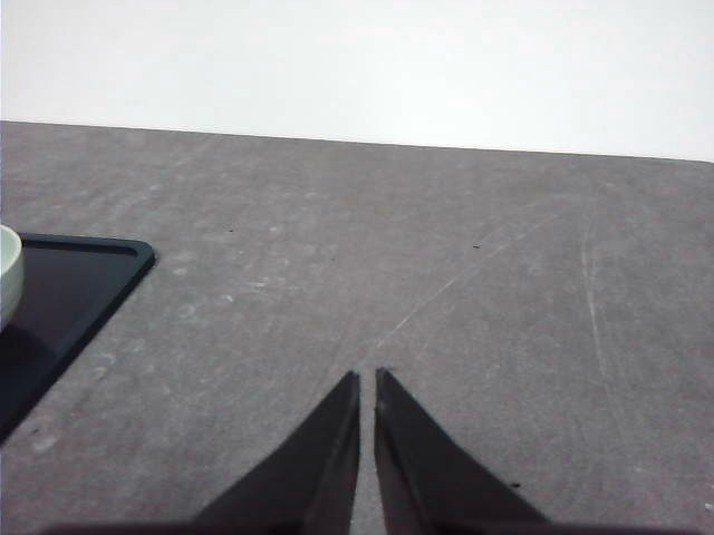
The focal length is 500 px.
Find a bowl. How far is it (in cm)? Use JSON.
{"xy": [8, 273], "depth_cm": 28.5}
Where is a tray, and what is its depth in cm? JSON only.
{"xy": [67, 295], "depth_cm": 36.4}
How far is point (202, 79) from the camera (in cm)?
68.0
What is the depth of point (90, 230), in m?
0.458
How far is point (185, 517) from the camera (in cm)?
22.8
